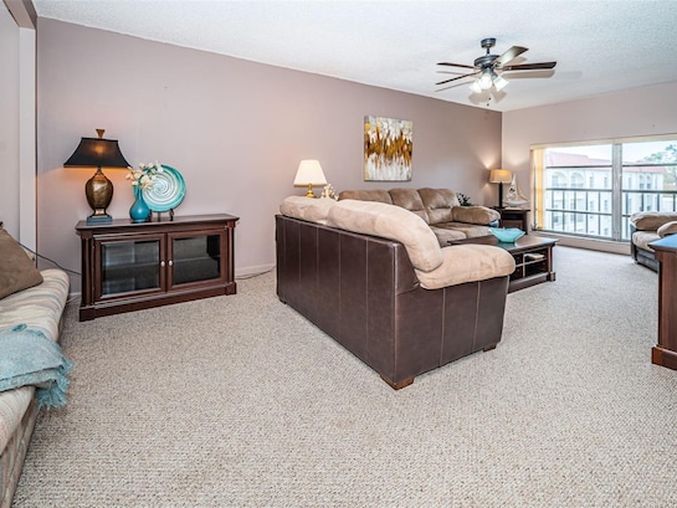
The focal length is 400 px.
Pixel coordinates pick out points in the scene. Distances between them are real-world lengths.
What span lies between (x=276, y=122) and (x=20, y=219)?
269cm

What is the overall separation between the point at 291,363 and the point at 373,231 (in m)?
0.95

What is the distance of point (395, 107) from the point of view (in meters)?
5.82

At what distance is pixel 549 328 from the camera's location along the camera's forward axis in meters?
3.00

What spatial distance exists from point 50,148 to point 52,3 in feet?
3.70

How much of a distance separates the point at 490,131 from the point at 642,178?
95.3 inches

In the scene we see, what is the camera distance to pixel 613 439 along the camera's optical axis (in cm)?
170

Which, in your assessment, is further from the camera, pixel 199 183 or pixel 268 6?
pixel 199 183

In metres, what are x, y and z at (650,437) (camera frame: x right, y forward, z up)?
(1.30, 1.71, -0.77)

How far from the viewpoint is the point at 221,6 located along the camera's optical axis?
3.07 metres

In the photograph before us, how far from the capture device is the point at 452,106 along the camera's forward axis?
21.6ft

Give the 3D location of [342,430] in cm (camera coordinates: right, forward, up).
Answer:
(1, 175, -78)

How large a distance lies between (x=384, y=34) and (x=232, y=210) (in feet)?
7.66

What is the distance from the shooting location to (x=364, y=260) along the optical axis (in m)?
2.19

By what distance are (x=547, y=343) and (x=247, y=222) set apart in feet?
10.4

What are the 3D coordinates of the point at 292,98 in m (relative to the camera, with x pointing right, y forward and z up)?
(-0.55, 4.72, 1.86)

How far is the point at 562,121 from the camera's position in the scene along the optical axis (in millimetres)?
6696

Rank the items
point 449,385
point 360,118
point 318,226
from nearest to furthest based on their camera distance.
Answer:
point 449,385
point 318,226
point 360,118

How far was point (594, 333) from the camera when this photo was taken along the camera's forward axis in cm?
289

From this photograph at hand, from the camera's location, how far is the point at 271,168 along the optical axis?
4630 mm

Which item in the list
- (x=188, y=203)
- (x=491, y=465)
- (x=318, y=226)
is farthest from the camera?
(x=188, y=203)

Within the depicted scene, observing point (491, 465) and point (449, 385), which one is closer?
point (491, 465)

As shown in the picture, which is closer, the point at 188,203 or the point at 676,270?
the point at 676,270
